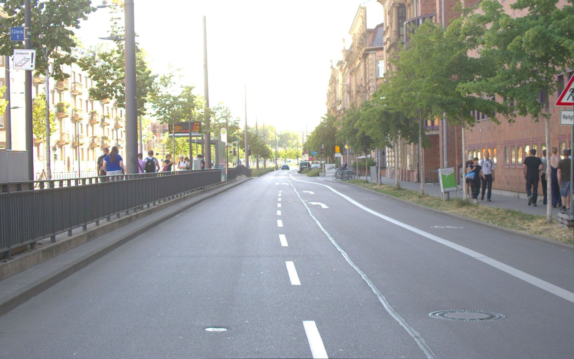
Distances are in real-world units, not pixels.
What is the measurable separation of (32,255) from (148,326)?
4.50 m

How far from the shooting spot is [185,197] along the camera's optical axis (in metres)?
36.7

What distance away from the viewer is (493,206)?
31929 mm

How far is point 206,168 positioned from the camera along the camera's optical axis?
159ft

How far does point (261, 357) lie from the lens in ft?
27.1

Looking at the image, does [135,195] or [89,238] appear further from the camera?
[135,195]

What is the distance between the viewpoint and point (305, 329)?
31.7 feet

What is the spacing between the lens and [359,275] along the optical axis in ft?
47.1

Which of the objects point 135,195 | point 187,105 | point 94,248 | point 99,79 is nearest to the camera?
point 94,248

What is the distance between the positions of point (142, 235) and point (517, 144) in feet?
72.9

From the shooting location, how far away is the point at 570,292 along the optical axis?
1260 centimetres

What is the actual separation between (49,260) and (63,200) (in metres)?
1.81

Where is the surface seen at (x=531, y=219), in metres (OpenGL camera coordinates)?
(6.21, -1.09, -25.79)

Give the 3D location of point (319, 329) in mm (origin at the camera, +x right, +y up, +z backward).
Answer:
(328, -1438, -9688)

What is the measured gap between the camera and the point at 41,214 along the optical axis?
14.4 m

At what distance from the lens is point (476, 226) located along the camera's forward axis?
84.5 ft

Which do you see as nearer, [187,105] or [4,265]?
[4,265]

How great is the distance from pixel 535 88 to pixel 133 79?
12.8 m

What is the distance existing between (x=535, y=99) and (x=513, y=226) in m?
3.10

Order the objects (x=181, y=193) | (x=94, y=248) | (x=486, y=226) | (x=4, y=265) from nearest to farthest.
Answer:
(x=4, y=265) → (x=94, y=248) → (x=486, y=226) → (x=181, y=193)

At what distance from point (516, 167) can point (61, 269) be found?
1114 inches

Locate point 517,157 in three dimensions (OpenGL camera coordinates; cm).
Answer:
(903, 72, -3989)

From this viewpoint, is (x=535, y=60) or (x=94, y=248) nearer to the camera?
(x=94, y=248)
